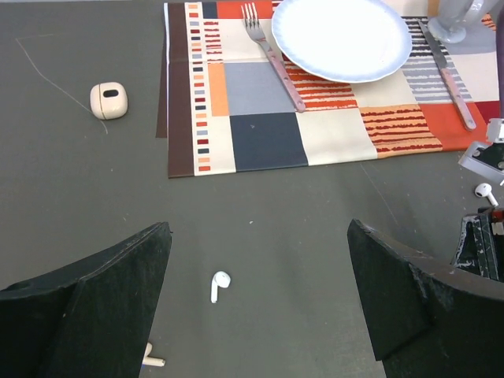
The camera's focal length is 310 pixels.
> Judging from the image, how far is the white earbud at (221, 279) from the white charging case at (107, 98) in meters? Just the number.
0.274
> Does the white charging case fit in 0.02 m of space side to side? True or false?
false
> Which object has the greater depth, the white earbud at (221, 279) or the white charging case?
white charging case
